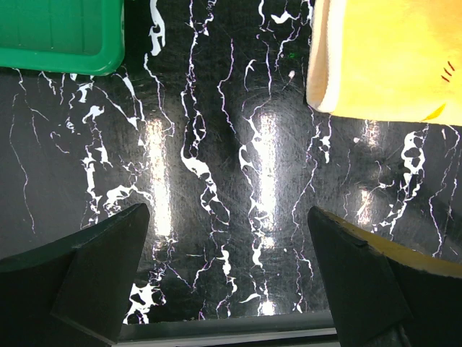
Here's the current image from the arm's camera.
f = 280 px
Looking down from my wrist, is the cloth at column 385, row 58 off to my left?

No.

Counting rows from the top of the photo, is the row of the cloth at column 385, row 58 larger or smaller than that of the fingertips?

Smaller.

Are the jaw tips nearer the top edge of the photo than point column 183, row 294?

Yes.

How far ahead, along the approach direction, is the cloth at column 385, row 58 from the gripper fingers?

15.7cm.

